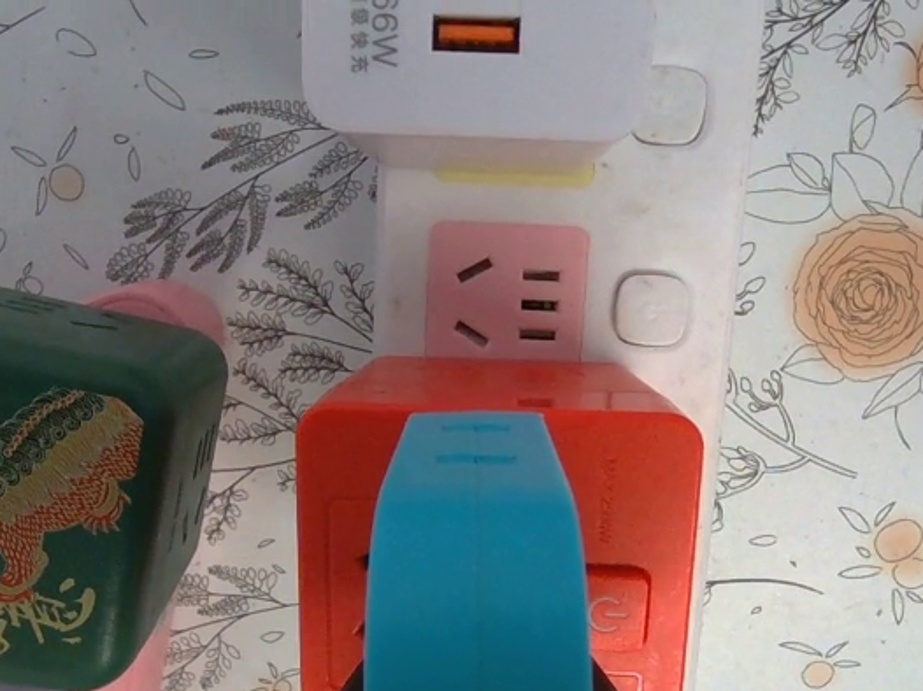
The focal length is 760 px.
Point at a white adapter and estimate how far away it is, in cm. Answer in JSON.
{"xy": [460, 83], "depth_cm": 10.9}
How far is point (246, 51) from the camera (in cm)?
18.6
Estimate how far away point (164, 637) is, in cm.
20.7
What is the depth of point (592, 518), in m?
0.11
